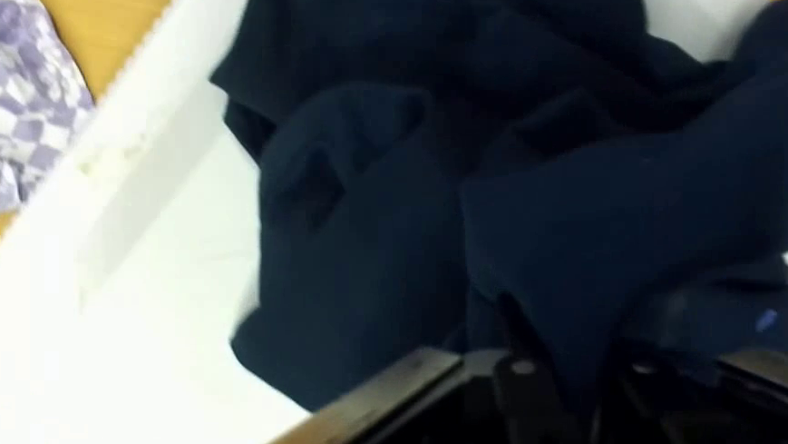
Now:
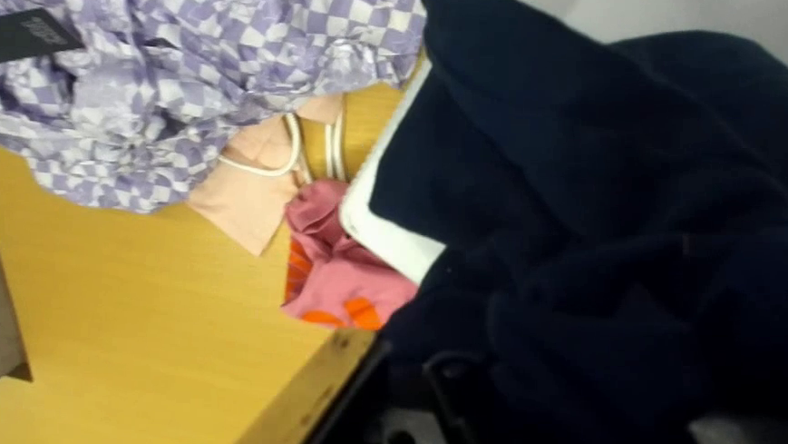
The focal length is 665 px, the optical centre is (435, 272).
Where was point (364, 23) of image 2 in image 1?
[6, 135]
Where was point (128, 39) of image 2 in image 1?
out of view
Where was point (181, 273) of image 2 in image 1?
out of view
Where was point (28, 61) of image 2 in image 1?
out of view
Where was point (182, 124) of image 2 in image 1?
out of view
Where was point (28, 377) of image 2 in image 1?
out of view
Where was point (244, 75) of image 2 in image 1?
out of view
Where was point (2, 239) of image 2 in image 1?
out of view
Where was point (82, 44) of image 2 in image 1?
out of view
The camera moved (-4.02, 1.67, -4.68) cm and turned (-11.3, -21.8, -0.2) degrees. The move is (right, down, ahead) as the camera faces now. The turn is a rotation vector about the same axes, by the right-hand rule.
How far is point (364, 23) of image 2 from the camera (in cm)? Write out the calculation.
Match in image 1: (6, 135)
Lens distortion: small
Without the rotation = (6, 135) rotated by (11.3, 21.8, 0.2) degrees = (293, 21)
Shift in x = 293 - 364 = -71 px
Pixels from centre = 293 - 435 = -142 px
Depth = (focal length * move right - pixels from centre * move ahead) / shift = (665 * (-4.02) - (-142) * (-4.68)) / (-71) = (-2673.3 - 664.56) / (-71) = -3337.86 / (-71) = 47.0 cm
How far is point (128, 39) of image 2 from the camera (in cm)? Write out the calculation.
Match in image 1: out of view, so can't triangulate
Depth by eye: about 46.3 cm
